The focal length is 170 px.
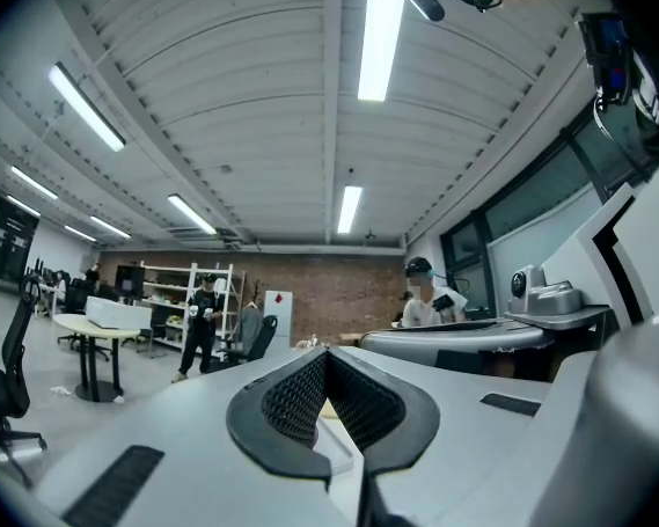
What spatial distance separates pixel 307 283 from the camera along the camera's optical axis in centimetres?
389.0

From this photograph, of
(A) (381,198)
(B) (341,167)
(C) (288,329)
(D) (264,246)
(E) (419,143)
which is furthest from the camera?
(D) (264,246)

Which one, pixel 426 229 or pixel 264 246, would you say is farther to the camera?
pixel 264 246

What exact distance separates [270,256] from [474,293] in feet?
13.51

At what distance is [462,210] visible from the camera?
7.462 feet

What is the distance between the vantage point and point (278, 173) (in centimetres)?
210.0

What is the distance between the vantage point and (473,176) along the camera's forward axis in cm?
173.9

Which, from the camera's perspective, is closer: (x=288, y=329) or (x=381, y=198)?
(x=381, y=198)

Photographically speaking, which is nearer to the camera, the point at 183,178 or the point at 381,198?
the point at 183,178

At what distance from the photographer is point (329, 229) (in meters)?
3.27

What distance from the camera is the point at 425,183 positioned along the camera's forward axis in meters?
2.18

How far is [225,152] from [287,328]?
2.90 meters

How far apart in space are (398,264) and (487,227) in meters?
2.19

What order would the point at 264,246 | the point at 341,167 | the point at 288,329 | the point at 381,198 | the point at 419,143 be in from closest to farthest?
1. the point at 419,143
2. the point at 341,167
3. the point at 381,198
4. the point at 288,329
5. the point at 264,246

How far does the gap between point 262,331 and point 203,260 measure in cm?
324.8

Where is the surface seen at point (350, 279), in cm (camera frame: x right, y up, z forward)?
(47.5, -36.9, 395.6)

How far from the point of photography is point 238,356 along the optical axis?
1.47m

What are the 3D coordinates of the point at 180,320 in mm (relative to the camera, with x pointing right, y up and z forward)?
(-3227, -1251, 3009)

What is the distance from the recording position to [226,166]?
189.7cm

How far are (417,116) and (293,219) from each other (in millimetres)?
2625

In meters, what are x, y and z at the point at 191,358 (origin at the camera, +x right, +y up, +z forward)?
(-1.910, -1.340, 1.888)

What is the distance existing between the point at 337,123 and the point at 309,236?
2.75m

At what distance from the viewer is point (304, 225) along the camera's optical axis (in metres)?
3.54
